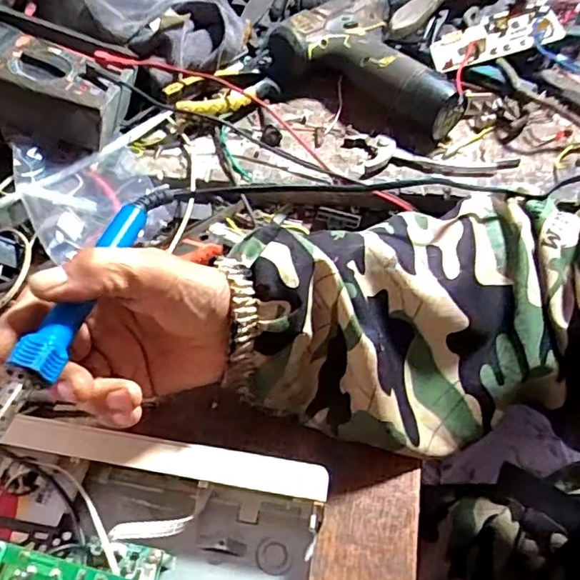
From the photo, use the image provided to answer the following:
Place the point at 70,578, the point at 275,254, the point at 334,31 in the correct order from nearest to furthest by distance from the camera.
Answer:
the point at 70,578 → the point at 275,254 → the point at 334,31

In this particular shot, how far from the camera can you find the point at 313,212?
0.49 metres

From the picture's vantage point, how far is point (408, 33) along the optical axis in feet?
1.88

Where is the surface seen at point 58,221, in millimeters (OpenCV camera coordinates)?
(-191, -57, 457)

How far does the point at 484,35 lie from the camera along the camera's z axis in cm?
54.4

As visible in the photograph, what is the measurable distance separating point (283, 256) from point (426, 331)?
0.356ft

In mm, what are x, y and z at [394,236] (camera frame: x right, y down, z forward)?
(68, -34, 359)

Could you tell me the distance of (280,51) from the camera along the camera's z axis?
54.8 cm

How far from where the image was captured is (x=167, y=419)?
38.0 centimetres

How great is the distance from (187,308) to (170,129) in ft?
1.01

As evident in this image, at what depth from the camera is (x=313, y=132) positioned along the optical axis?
0.53m

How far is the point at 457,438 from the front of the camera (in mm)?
358

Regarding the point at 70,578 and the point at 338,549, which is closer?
the point at 70,578

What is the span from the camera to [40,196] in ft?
1.57

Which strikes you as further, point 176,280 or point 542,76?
point 542,76

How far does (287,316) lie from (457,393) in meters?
0.13

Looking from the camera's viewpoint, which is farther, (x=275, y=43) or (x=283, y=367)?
(x=275, y=43)

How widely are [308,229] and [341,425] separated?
0.20 meters

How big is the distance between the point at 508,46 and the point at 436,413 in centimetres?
38.0

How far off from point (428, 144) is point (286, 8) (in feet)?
0.97

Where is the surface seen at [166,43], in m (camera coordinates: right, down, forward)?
(-0.117, -0.235, 0.528)

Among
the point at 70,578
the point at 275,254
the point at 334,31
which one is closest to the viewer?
the point at 70,578

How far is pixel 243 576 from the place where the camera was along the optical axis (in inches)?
12.43
